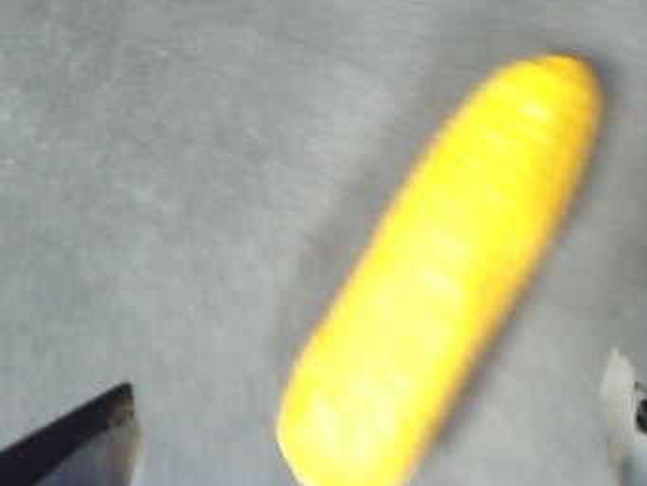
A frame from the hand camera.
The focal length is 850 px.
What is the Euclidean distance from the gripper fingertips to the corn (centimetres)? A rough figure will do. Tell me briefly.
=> That's about 9 cm.
